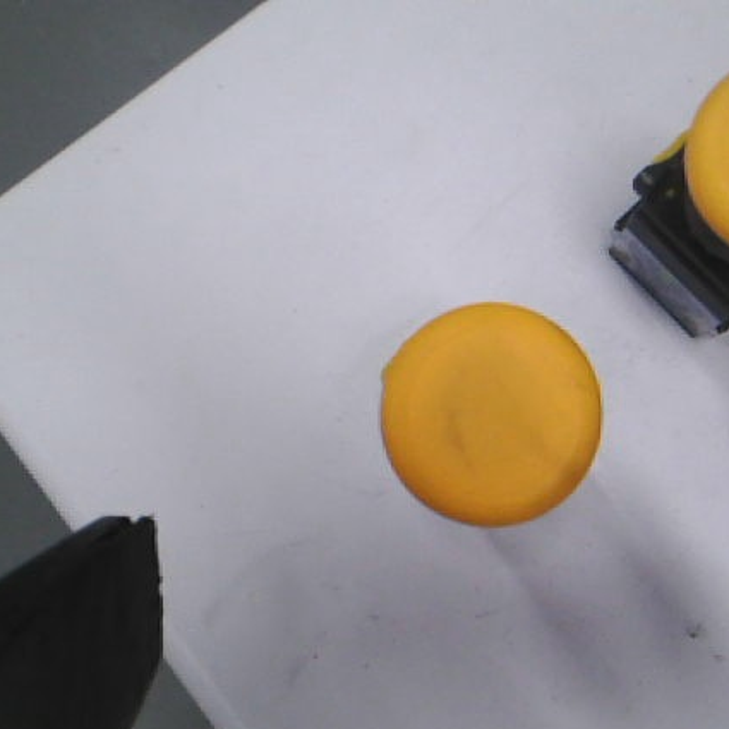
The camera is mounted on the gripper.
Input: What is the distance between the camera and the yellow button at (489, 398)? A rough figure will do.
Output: 14 centimetres
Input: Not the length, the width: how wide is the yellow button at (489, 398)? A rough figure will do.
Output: 4 centimetres
